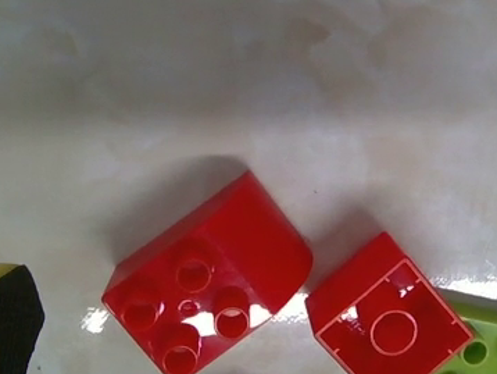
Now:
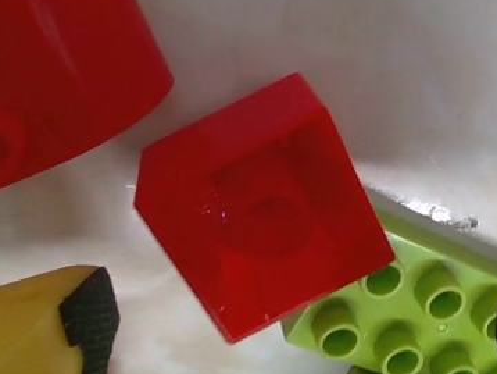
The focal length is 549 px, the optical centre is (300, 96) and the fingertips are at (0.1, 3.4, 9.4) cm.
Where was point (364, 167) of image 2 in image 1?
[443, 279]
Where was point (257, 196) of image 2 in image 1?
[380, 315]
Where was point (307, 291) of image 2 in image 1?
[424, 370]
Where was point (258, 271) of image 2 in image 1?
[392, 361]
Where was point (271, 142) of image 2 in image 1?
[380, 282]
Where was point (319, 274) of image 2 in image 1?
[429, 358]
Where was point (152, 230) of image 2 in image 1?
[325, 348]
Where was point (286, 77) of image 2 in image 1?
[378, 235]
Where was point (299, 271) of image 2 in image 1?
[416, 356]
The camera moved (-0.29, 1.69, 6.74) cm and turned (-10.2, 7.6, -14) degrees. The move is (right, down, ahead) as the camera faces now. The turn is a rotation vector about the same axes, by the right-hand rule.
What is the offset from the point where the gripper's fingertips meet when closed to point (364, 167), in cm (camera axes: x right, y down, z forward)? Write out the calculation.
Same point in image 1: (443, 279)
Lens distortion: small
With the camera's turn undone = (443, 279) rotated by (10.2, -7.6, 14) degrees = (330, 192)
Shift in x = 330 - 364 = -34 px
Pixels from centre = 330 - 300 = 30 px
Depth = (focal length * move right - pixels from centre * move ahead) / shift = (549 * (-0.29) - 30 * 6.74) / (-34) = (-159.21 - 202.2) / (-34) = -361.41 / (-34) = 10.6 cm
Right of the camera = (x - centre x) * depth / focal length = (364 - 300) * 10.6 / 549 = 1.2 cm
Down from the camera = (y - centre y) * depth / focal length = (167 - 96) * 10.6 / 549 = 1.4 cm
Offset = (right, down, depth) - fingertips = (1.2, 1.4, 10.6) - (0.1, 3.4, 9.4) = (1.1, -2.0, 1.2) cm
Between the fingers? no
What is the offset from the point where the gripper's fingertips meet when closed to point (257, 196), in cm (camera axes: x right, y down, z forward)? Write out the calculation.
Same point in image 1: (380, 315)
Lens distortion: small
With the camera's turn undone = (380, 315) rotated by (10.2, -7.6, 14) degrees = (264, 212)
Shift in y = 212 - 196 = 16 px
Pixels from centre = 212 - 96 = 116 px
Depth = (focal length * move down - pixels from centre * move ahead) / shift = (549 * 1.69 - 116 * 6.74) / 16 = (927.81 - 781.84) / 16 = 145.97 / 16 = 9.1 cm
Right of the camera = (x - centre x) * depth / focal length = (257 - 300) * 9.1 / 549 = -0.7 cm
Down from the camera = (y - centre y) * depth / focal length = (196 - 96) * 9.1 / 549 = 1.7 cm
Offset = (right, down, depth) - fingertips = (-0.7, 1.7, 9.1) - (0.1, 3.4, 9.4) = (-0.8, -1.7, -0.3) cm
Between the fingers? maybe
